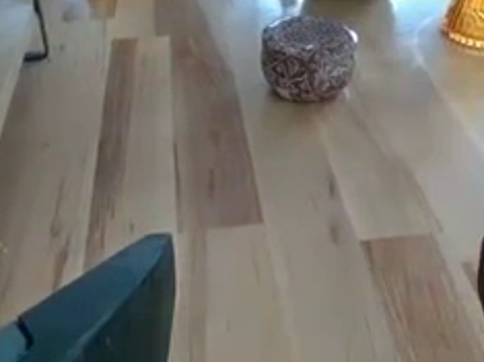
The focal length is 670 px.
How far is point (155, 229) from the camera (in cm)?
33.7
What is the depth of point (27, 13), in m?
0.45
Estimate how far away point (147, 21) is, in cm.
54.5
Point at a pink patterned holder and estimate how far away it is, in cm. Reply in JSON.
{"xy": [307, 58], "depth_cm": 41.8}
